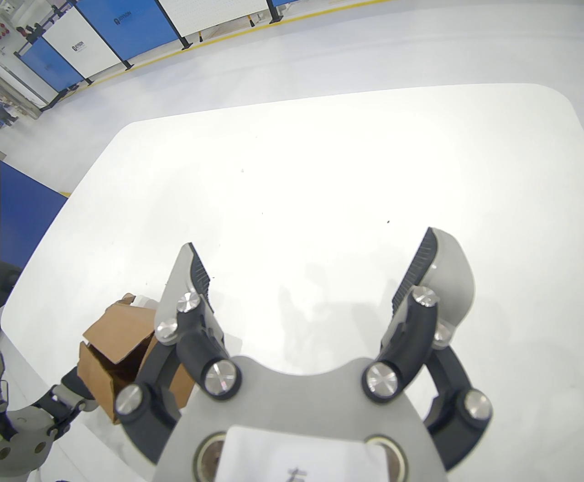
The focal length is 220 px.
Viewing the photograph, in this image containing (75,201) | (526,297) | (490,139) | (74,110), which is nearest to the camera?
(526,297)

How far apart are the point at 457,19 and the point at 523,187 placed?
2.310 meters

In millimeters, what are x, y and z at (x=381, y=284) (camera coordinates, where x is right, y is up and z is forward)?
(88, -55, 234)

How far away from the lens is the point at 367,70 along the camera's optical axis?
1574mm

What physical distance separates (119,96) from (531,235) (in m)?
4.539

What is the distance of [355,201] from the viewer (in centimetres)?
29.0

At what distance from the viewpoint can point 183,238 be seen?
0.342 metres

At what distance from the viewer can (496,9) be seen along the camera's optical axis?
1.505 m

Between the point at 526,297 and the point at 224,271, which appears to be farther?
the point at 224,271

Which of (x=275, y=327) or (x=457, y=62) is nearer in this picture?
(x=275, y=327)

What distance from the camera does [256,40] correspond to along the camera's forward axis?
244.2 centimetres

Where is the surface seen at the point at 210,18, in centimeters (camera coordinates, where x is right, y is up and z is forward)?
(-123.2, 294.6, 280.2)

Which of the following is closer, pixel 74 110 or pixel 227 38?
pixel 227 38

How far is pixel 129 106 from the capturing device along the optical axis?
2701mm

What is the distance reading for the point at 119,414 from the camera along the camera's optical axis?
59 millimetres

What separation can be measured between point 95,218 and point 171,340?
1.801 ft

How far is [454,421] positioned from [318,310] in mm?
181

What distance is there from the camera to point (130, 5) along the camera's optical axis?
2.734 meters

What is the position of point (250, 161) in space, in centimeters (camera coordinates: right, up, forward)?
(-8.4, 12.5, 38.3)

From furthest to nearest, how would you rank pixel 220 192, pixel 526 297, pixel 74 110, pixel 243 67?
pixel 74 110, pixel 243 67, pixel 220 192, pixel 526 297

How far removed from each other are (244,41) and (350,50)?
1.576 meters

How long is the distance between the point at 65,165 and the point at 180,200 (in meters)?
3.495

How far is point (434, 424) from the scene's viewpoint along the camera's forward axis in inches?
2.58
